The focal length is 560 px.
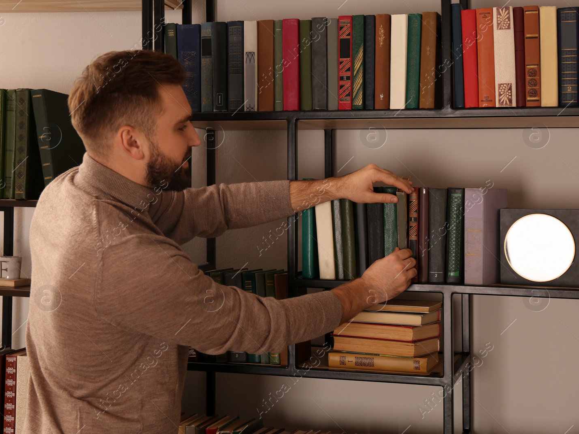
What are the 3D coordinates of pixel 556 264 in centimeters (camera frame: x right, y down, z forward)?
(60, 11, 127)

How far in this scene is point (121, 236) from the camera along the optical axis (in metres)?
1.07

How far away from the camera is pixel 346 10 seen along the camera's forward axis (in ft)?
5.59

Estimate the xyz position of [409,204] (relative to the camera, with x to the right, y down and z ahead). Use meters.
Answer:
(0.29, -0.03, 1.36)

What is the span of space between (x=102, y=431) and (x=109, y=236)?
406 millimetres

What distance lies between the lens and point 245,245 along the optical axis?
182cm

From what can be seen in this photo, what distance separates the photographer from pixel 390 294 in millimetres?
1321

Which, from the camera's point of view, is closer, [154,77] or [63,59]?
[154,77]

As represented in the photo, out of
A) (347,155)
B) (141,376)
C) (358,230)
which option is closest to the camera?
(141,376)

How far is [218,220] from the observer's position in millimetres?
1461

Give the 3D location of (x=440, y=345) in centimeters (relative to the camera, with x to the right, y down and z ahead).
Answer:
(43, 37, 159)

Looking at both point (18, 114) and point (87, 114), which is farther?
point (18, 114)

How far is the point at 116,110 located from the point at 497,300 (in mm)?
1143

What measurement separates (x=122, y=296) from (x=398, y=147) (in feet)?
3.11

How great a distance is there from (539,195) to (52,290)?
126cm

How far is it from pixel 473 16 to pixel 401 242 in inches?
21.5

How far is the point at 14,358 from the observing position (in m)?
1.61

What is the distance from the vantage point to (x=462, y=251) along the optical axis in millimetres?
1341

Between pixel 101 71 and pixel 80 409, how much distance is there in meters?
0.70

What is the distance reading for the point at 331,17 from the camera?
1.72 m

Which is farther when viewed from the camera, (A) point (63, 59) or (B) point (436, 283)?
(A) point (63, 59)

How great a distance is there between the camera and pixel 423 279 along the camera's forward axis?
1357 millimetres

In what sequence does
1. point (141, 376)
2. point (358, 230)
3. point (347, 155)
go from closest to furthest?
1. point (141, 376)
2. point (358, 230)
3. point (347, 155)
